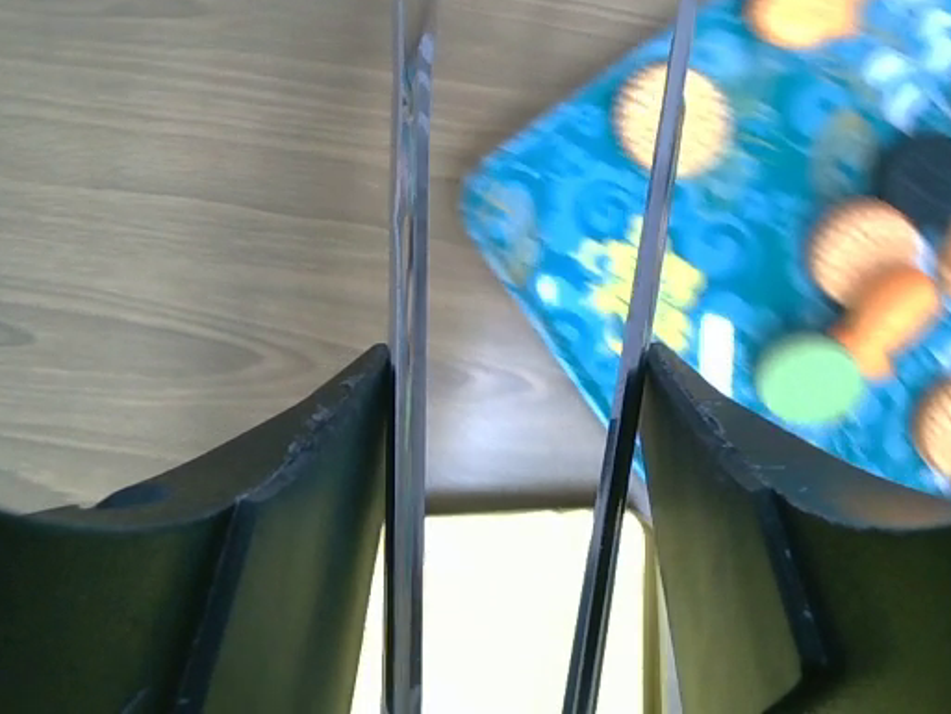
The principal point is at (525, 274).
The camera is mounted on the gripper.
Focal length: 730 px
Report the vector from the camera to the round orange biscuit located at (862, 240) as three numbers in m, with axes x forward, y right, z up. 0.312, 0.146, 0.015
